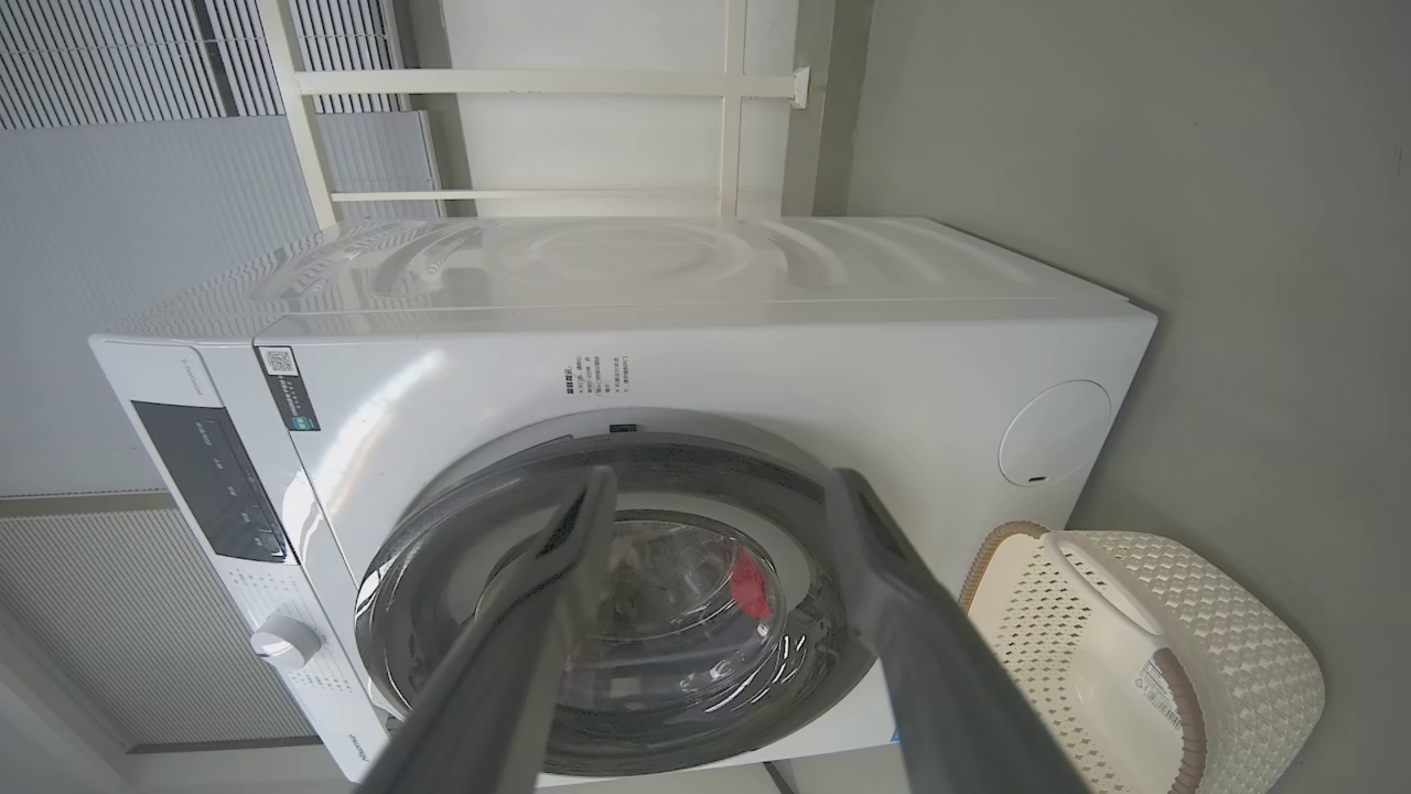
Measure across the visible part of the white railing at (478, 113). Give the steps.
True size ≈ 74.6 cm
Edges: (287, 113), (740, 113)
Size in pixels = 740 - 287 = 453 px
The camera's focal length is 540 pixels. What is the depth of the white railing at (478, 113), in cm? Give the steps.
Distance from the camera = focal length · true size / size in pixels = 540 · 74.6 / 453 = 88.9 cm
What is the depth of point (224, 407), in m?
0.337
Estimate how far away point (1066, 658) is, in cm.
52.1
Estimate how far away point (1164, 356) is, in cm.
43.8
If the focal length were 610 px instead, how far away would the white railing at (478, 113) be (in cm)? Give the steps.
Distance from the camera = focal length · true size / size in pixels = 610 · 74.6 / 453 = 100.5 cm
